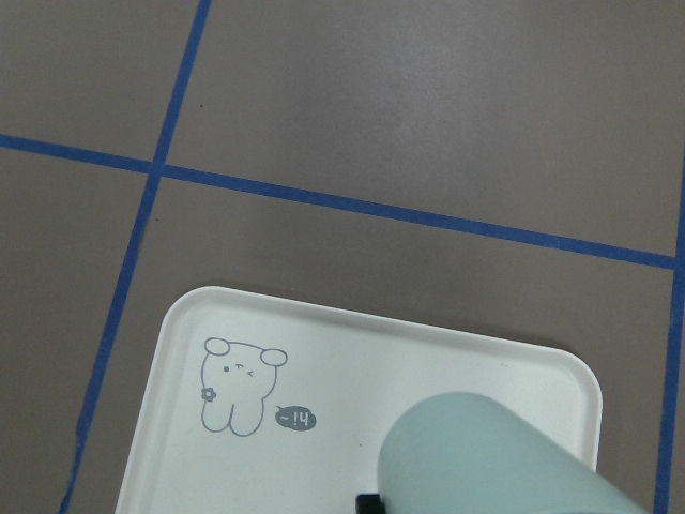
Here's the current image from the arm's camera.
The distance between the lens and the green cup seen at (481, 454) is 0.12 m.
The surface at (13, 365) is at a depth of 0.36 m.
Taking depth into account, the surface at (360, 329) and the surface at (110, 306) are 0.19 m apart.
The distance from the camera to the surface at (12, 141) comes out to 0.39 m.
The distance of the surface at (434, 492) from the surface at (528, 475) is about 0.02 m.
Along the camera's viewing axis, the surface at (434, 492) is 0.12 m out.
